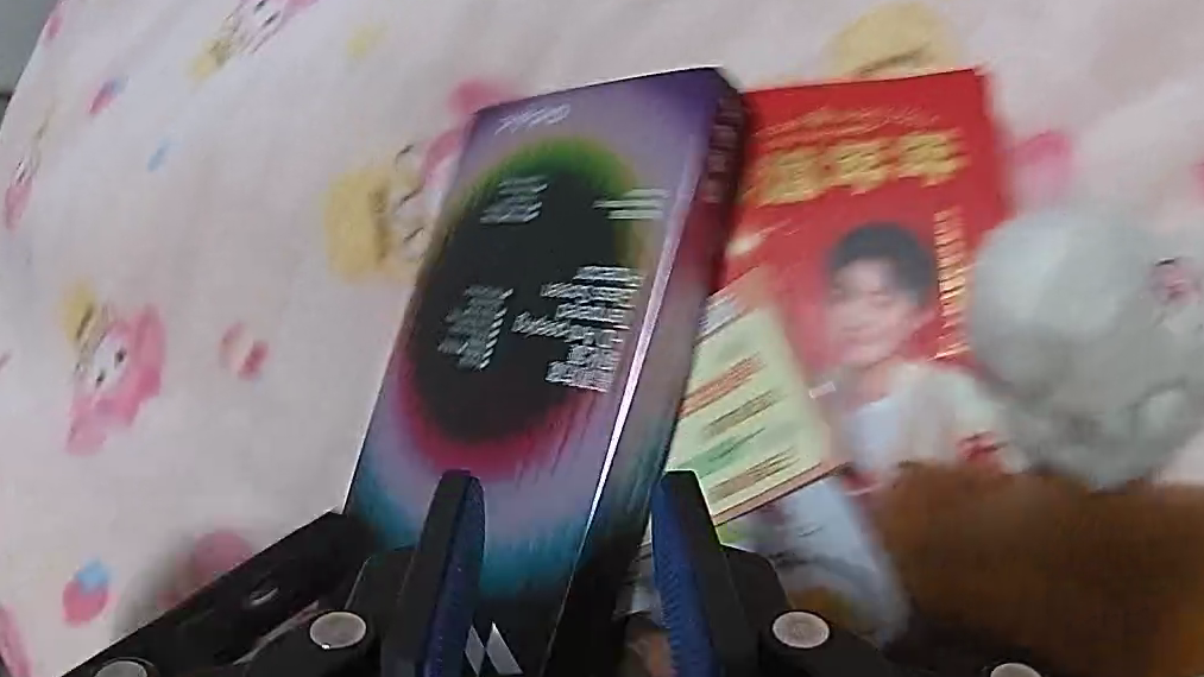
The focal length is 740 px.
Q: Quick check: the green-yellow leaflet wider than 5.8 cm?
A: no
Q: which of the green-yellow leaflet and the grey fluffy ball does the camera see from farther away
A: green-yellow leaflet
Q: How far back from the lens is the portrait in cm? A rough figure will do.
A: 16
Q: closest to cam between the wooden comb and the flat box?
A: wooden comb
